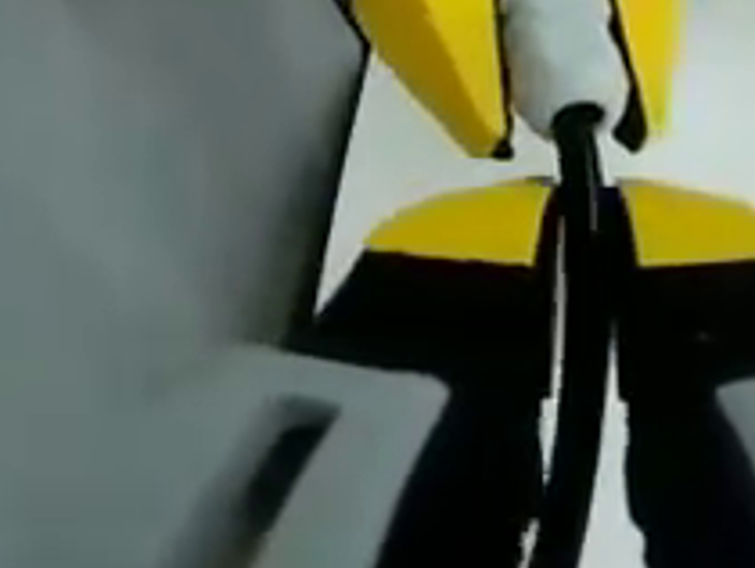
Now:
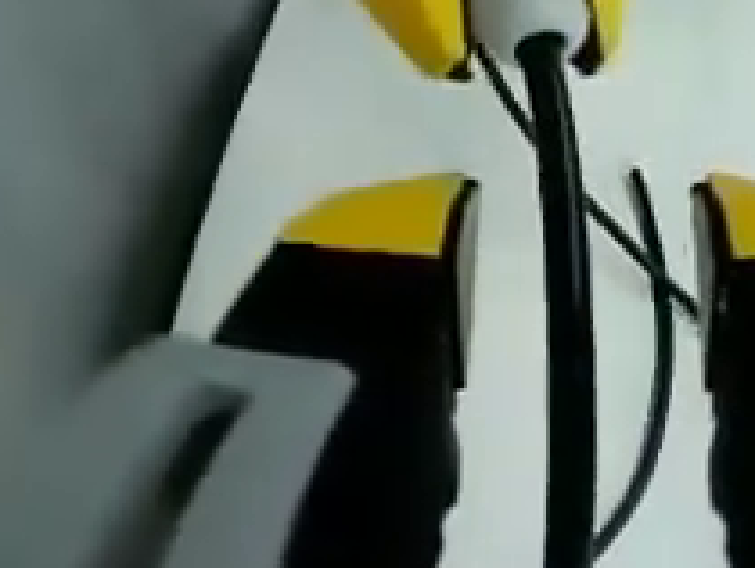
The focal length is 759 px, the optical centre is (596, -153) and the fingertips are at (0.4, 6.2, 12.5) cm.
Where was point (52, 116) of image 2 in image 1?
[154, 222]
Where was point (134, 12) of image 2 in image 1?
[224, 116]
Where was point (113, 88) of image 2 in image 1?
[210, 191]
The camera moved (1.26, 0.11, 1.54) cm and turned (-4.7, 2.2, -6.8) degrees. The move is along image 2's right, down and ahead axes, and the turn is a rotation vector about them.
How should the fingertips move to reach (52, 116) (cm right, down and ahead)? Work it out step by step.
Match in image 1: (154, 222)
Lens distortion: too large to triangulate
Depth by eye ~ 22.6 cm
Right of the camera ~ -21.3 cm
Down from the camera ~ 10.5 cm
Offset = (right, down, depth) - fingertips = (-21.3, 10.5, 22.6) - (0.4, 6.2, 12.5) = (-21.7, 4.3, 10.1) cm
Between the fingers? no
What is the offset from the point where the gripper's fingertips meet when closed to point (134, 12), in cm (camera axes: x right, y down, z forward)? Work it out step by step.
Match in image 1: (224, 116)
Lens distortion: too large to triangulate
Depth by eye ~ 28.7 cm
Right of the camera ~ -20.6 cm
Down from the camera ~ 7.4 cm
Offset = (right, down, depth) - fingertips = (-20.6, 7.4, 28.7) - (0.4, 6.2, 12.5) = (-21.0, 1.2, 16.2) cm
Between the fingers? no
